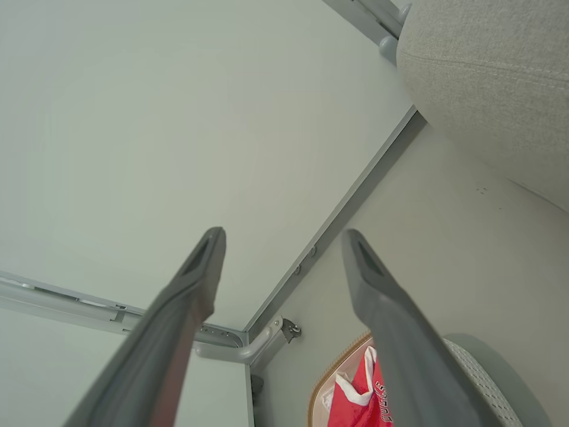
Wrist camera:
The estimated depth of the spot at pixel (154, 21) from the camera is 54 centimetres.
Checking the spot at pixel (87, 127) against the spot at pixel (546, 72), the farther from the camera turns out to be the spot at pixel (87, 127).
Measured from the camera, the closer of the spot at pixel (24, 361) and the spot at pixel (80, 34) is the spot at pixel (80, 34).
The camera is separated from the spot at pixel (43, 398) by 57 centimetres.
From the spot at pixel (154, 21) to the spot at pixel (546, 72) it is 61 centimetres.
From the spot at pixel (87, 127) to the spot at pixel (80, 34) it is 18 centimetres.
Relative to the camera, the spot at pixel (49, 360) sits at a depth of 63 centimetres.
